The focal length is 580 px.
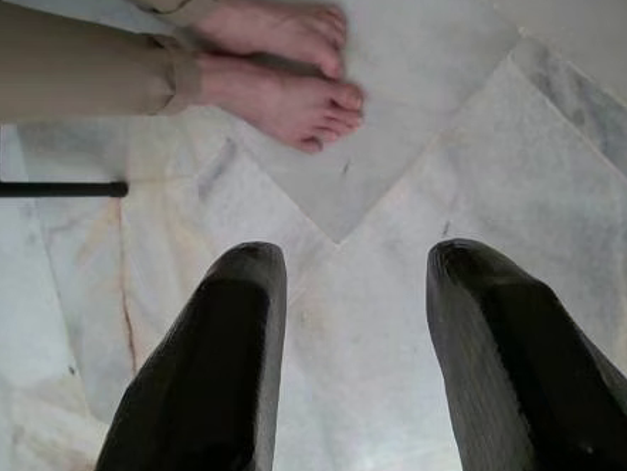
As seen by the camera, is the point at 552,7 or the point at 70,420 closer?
the point at 552,7

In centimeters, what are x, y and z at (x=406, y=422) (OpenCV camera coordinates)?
(11.2, 22.5, 70.2)

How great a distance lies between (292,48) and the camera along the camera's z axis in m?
0.65

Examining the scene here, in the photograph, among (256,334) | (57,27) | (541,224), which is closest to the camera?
(256,334)

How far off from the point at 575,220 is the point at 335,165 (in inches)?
10.84

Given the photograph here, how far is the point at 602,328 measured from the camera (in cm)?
60.4

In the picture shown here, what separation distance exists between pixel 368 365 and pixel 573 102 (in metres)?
0.38

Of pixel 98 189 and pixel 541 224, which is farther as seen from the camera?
pixel 98 189

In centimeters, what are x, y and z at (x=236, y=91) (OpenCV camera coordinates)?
(-9.1, -16.8, 67.1)

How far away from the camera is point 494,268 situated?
81mm

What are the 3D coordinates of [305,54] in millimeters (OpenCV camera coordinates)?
(-9, -205, 647)

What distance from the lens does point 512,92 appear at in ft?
2.00

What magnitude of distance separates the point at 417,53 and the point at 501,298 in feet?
2.02

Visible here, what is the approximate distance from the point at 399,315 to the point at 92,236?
494 mm

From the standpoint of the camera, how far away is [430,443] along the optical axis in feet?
2.27

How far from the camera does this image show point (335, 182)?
702mm

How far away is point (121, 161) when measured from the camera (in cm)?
84.8

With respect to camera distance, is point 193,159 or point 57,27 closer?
point 57,27

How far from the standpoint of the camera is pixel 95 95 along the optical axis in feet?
1.80

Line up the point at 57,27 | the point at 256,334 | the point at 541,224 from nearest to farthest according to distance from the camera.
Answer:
the point at 256,334, the point at 57,27, the point at 541,224

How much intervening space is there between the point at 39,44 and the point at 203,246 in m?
0.37

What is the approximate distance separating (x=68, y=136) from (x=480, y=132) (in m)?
0.62

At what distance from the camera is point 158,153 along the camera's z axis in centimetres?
81.5
